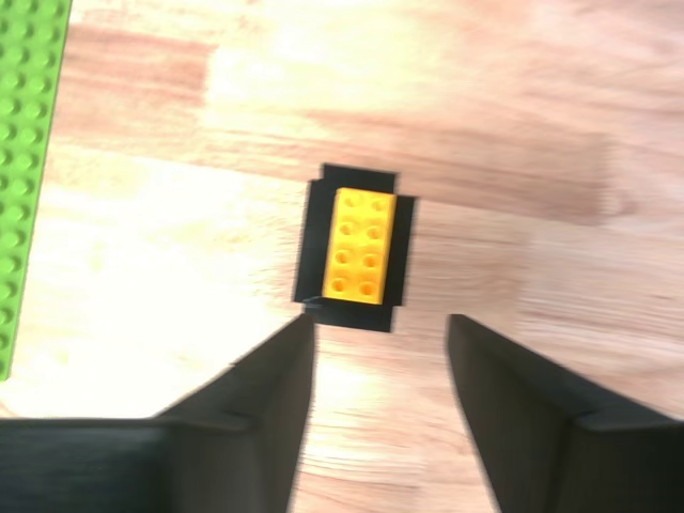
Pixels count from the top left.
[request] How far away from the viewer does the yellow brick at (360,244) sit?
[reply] About 0.251 meters.
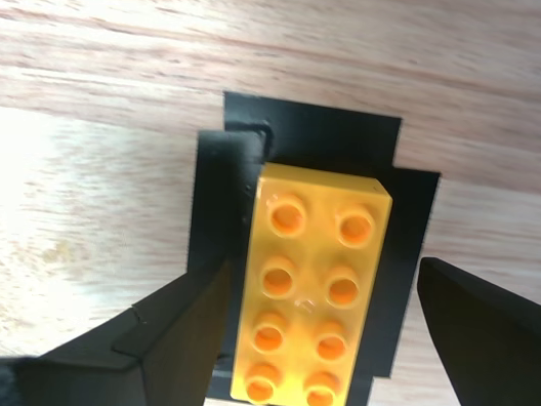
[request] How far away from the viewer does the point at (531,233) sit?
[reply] About 0.116 meters.
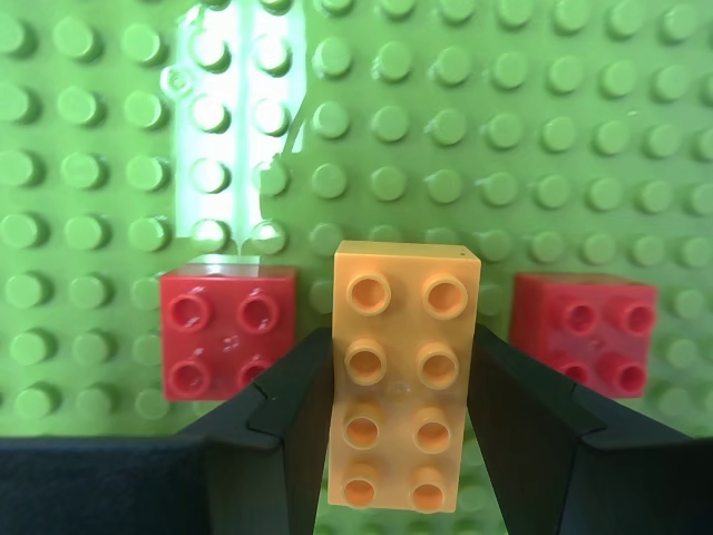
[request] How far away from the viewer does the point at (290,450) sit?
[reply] About 0.061 meters.
